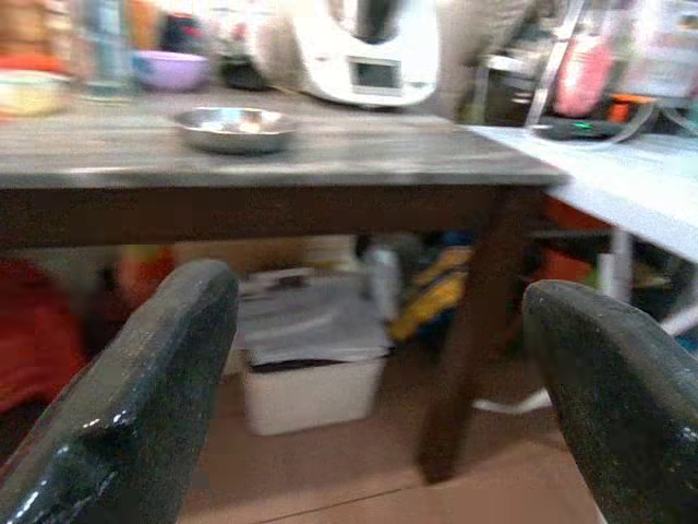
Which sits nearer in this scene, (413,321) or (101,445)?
(101,445)

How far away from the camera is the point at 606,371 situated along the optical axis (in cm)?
7.2

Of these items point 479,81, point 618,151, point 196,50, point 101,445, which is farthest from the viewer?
point 479,81

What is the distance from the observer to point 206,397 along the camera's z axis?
0.267 ft

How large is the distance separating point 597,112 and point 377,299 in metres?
0.657

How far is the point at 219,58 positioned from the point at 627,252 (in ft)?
3.049

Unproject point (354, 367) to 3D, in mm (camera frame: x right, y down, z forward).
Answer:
(3, 237, 986)

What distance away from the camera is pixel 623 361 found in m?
0.068

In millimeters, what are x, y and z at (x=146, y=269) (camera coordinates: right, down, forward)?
(-484, 18, 1028)

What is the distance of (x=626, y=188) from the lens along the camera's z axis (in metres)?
0.576

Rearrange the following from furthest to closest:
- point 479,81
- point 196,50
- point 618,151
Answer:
point 479,81
point 196,50
point 618,151

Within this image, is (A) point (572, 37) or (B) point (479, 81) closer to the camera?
(A) point (572, 37)

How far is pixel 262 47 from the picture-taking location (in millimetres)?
990

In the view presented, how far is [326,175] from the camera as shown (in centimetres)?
49.9

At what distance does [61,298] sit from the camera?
740 millimetres

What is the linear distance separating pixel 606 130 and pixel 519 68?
9.70 inches

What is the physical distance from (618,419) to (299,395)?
0.979m

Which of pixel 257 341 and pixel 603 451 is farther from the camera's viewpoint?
pixel 257 341

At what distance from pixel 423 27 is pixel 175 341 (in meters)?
1.014

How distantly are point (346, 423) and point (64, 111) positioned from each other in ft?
2.824

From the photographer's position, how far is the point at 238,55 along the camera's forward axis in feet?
3.205

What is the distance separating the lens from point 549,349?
0.299 ft

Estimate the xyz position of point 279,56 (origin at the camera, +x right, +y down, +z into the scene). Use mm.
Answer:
(-173, -480, 1028)
